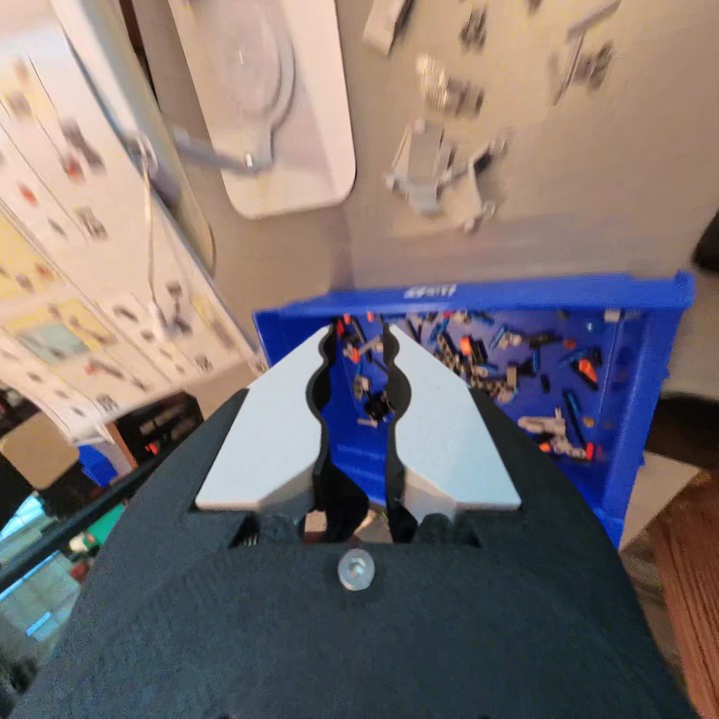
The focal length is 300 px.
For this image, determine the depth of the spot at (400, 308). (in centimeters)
20 cm.

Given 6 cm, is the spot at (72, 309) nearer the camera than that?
No.

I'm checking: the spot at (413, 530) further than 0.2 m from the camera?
Yes.

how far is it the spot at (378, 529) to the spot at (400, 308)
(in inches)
14 in.

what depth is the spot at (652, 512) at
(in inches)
11 in.

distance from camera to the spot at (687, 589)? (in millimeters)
381 mm.

